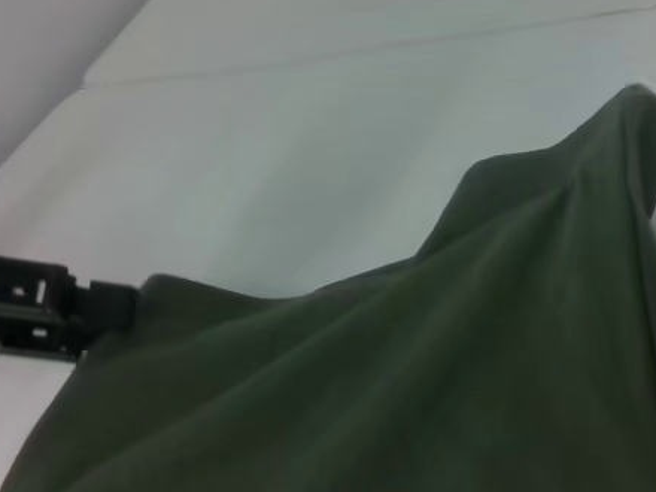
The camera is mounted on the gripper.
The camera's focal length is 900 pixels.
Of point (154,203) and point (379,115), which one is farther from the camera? point (154,203)
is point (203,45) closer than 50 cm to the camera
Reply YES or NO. NO
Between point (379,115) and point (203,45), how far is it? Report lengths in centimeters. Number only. 29
